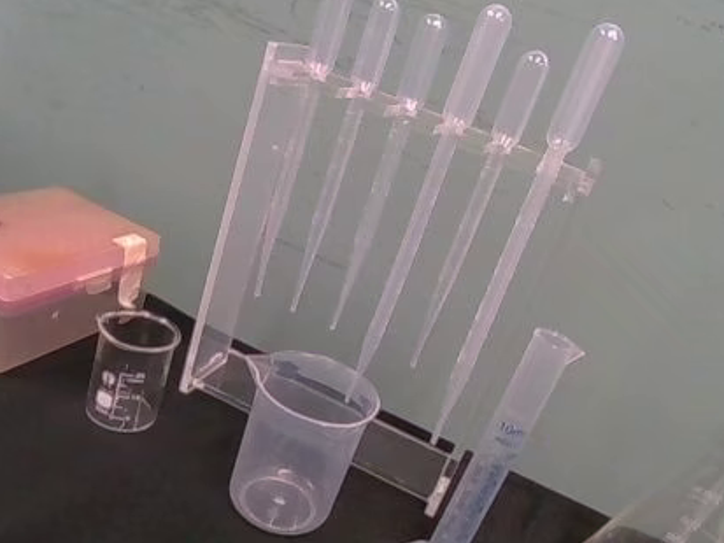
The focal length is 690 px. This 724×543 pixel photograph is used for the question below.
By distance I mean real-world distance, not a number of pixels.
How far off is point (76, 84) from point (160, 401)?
523mm

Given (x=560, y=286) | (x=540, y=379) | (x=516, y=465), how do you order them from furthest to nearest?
(x=516, y=465)
(x=560, y=286)
(x=540, y=379)

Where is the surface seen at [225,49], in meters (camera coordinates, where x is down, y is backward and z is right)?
(-0.212, -0.682, -0.131)

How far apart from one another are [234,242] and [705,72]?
0.411 metres

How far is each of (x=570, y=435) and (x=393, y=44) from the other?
1.304 feet

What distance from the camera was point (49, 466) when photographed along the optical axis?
29.6cm

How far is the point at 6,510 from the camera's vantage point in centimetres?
26.7

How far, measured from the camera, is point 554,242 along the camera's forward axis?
23.92 inches

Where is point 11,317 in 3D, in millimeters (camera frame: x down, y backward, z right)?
(22, -329, -168)

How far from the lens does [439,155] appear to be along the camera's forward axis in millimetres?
330

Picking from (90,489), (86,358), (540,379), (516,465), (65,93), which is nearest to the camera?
(540,379)

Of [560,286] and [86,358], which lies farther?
[560,286]

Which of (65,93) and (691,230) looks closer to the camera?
(691,230)

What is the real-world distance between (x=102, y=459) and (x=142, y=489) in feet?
0.082

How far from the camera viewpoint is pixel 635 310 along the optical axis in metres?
0.608

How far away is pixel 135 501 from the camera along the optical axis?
0.962 ft

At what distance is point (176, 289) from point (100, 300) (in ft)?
1.281

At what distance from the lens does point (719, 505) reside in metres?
0.268

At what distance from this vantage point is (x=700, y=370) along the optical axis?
60.1 cm

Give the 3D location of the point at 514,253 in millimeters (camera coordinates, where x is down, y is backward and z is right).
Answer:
(-8, -321, 70)

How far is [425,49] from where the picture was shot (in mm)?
316

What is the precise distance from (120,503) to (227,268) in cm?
12.6

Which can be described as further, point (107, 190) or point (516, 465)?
point (107, 190)
